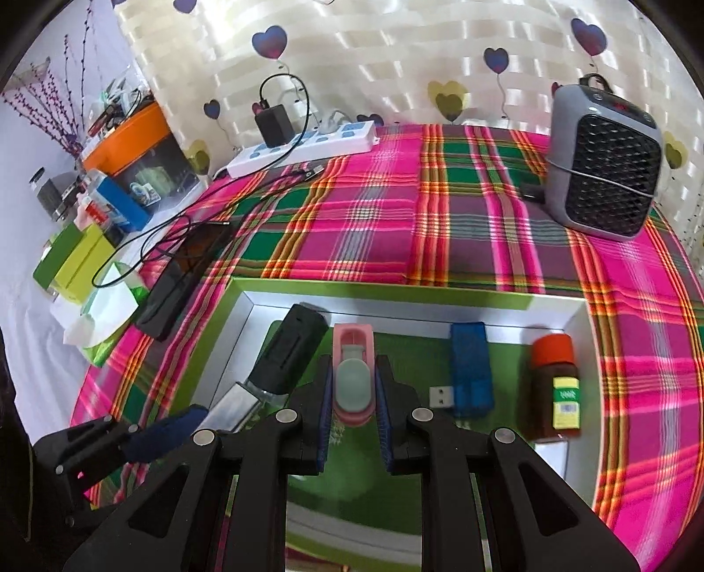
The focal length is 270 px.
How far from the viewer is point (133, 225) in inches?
16.42

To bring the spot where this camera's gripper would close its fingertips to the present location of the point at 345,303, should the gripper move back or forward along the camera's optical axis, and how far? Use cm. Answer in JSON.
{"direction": "forward", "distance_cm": 4.5}

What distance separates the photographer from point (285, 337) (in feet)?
0.53

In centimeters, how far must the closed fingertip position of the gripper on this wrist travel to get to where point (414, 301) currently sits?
5.4

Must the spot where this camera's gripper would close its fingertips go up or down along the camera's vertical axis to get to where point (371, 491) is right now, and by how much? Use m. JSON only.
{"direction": "down", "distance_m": 0.067}

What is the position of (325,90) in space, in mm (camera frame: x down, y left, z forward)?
(-338, 41, 354)

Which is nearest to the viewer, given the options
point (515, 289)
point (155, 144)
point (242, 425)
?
point (242, 425)

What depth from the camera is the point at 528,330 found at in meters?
0.14

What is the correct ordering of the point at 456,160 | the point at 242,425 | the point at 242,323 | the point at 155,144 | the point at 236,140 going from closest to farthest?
the point at 242,425, the point at 242,323, the point at 456,160, the point at 155,144, the point at 236,140

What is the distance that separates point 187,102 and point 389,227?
44.6 cm

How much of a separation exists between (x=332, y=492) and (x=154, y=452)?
0.327ft

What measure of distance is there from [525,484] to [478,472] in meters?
0.02

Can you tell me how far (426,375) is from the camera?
5.78 inches

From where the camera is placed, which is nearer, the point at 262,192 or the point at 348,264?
the point at 348,264

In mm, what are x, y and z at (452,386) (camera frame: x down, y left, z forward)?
(48, -54, 131)

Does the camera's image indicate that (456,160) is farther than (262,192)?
No

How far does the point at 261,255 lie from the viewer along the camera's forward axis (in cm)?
25.0

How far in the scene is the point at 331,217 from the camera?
0.26 m

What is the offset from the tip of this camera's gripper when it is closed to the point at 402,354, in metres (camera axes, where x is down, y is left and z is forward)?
(-0.001, -0.030, 0.029)

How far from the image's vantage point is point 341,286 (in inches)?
6.37

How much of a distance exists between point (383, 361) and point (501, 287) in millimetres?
115

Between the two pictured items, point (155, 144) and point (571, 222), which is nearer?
point (571, 222)

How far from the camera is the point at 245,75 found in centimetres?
33.7

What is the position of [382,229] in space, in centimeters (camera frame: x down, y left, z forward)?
(-5.7, -2.8, 23.0)

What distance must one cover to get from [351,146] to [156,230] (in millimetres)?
363

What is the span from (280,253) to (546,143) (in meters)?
0.41

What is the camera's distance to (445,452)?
0.197ft
